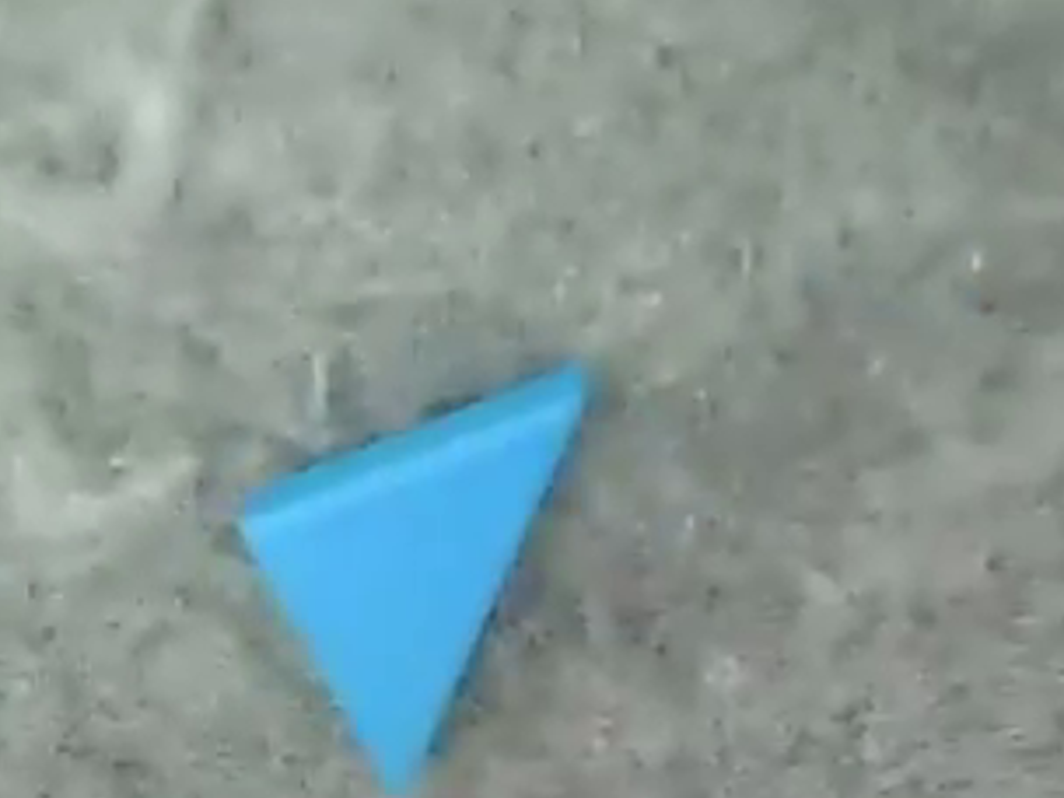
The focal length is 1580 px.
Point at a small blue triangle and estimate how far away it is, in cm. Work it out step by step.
Pixel: (386, 547)
Opposite edges: (275, 484), (501, 586)
Span in the image = √((501 - 275)² + (586 - 484)²) = 248 px
Real span ≈ 2.3 cm
Distance from the camera = focal length × real span / span in the image = 1580 × 2.3 / 248 = 14.7 cm
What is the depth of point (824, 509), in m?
0.153
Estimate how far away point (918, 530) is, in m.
0.153
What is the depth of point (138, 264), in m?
0.147
